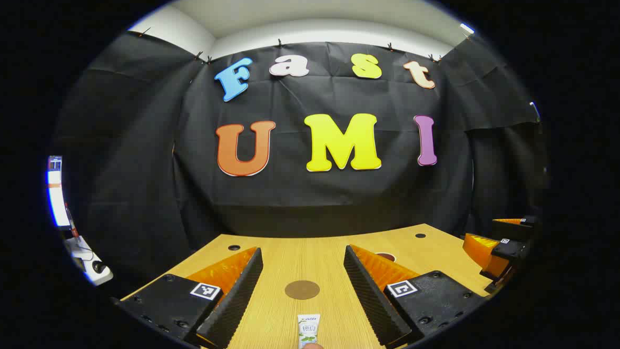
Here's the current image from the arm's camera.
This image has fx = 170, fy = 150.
camera-nearest of the spot at [294, 277] and the spot at [217, 81]:
the spot at [294, 277]
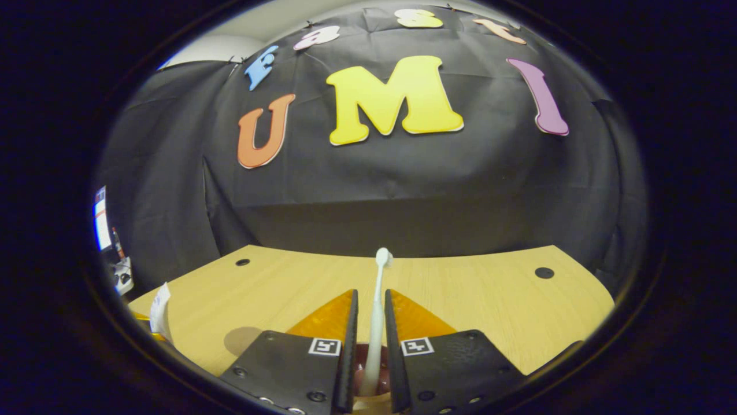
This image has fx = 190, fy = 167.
camera-nearest of the spot at [296, 99] and the spot at [291, 280]:
the spot at [291, 280]
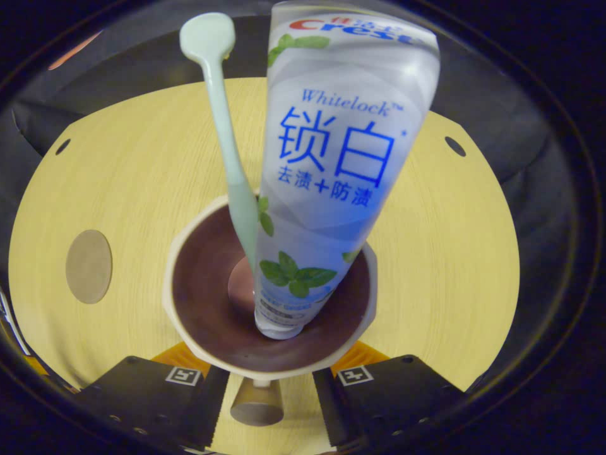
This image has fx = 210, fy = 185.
camera-nearest of the spot at [128, 243] and the spot at [416, 320]:
the spot at [128, 243]
